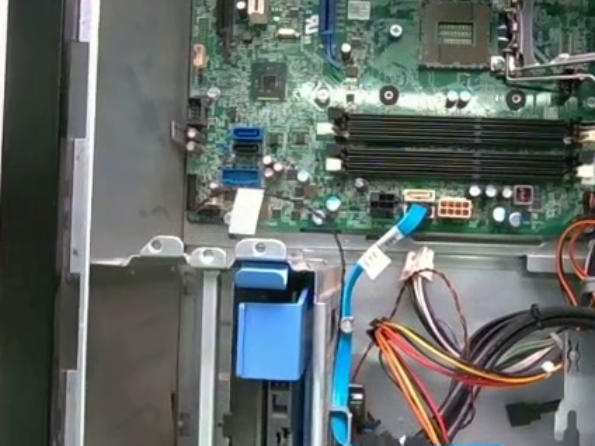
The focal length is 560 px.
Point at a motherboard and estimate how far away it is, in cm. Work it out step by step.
Pixel: (375, 41)
Opposite edges: (191, 60), (572, 72)
Span in the image = √((572 - 191)² + (72 - 60)²) = 381 px
True span ≈ 22.8 cm
Distance = focal length × true span / span in the image = 560 × 22.8 / 381 = 33.5 cm
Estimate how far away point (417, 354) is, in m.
0.28
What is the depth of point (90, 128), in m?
0.18
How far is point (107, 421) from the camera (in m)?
0.25
